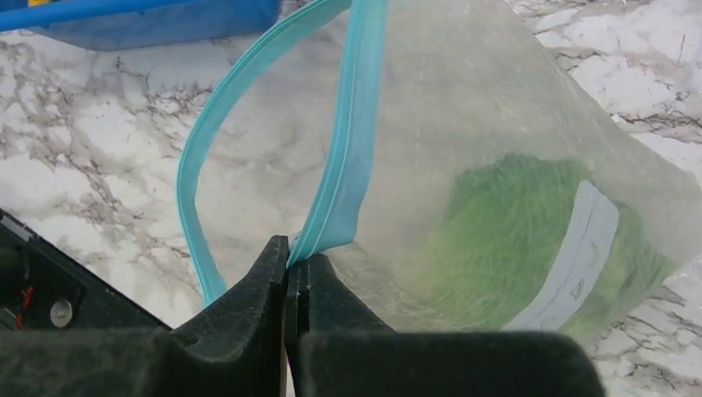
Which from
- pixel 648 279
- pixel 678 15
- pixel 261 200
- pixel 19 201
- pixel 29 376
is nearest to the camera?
pixel 29 376

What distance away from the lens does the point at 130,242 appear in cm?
47.6

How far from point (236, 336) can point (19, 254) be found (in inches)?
21.45

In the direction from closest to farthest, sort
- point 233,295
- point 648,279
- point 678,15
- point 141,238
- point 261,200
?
point 233,295 < point 648,279 < point 678,15 < point 261,200 < point 141,238

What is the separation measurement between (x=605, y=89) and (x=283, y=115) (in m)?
0.260

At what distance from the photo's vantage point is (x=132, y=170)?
48.7cm

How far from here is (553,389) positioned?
33 millimetres

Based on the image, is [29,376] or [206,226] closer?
[29,376]

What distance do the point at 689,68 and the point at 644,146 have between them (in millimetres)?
62

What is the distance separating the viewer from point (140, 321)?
459 mm

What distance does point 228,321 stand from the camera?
81 millimetres

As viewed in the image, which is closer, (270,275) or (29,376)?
(29,376)

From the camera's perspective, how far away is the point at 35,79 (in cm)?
55.5

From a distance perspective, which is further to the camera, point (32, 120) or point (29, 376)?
point (32, 120)

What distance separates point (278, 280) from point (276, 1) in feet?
1.320

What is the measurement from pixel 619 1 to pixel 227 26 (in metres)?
0.320

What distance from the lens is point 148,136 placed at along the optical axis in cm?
48.7

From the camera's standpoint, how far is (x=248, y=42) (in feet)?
1.521

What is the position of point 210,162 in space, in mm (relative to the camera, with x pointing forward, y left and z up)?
(458, 136, 35)

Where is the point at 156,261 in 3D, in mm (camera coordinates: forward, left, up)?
(463, 192, -62)

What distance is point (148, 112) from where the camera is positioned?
491mm

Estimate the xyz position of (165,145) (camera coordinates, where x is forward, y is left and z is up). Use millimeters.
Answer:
(478, 190, 55)

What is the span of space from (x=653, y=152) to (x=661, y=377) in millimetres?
148
